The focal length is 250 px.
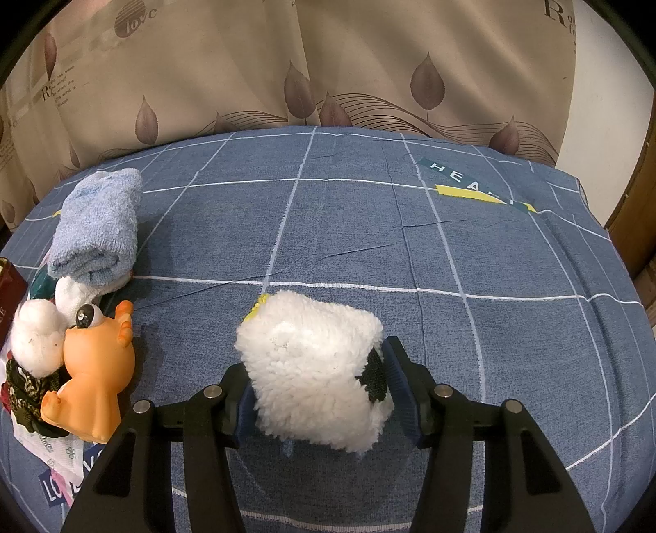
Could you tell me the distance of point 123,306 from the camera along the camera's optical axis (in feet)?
0.341

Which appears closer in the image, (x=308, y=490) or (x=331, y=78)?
(x=308, y=490)

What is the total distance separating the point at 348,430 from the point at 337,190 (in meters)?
0.186

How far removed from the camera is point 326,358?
0.082m

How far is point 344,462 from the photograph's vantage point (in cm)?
8.7

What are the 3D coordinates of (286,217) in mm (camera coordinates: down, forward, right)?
(-46, 186, -30)

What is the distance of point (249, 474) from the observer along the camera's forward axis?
0.266 feet

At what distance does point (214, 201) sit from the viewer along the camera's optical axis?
0.672 ft

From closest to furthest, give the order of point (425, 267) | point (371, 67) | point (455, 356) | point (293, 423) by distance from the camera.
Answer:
point (293, 423) < point (455, 356) < point (425, 267) < point (371, 67)

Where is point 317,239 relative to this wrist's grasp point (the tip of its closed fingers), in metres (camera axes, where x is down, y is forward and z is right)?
(-0.063, 0.041, -0.007)

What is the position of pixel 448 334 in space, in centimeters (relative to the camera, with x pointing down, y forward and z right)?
(3.1, 12.5, 6.7)

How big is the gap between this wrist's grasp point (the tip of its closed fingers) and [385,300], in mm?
41

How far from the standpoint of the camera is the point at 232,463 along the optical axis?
0.274ft

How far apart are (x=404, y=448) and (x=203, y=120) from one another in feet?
1.457

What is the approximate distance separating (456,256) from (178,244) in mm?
207

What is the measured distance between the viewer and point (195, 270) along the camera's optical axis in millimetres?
154

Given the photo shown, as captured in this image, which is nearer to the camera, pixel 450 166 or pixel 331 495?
pixel 331 495

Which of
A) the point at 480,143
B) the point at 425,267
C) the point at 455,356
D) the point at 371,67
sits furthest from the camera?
the point at 480,143

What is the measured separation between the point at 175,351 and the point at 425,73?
0.411 meters

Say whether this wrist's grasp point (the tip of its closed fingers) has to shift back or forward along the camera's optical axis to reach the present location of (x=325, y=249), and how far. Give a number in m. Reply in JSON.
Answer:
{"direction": "forward", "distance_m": 0.035}

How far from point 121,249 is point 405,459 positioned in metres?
0.172

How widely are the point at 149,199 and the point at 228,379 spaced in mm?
246

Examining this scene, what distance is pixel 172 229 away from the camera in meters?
0.183

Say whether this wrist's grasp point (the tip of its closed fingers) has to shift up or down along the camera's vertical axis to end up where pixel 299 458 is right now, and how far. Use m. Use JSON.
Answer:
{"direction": "down", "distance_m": 0.041}

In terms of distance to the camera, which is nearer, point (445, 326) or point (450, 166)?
point (445, 326)

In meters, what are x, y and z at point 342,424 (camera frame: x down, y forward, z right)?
(0.050, 0.076, 0.005)

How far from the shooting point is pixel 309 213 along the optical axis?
0.189m
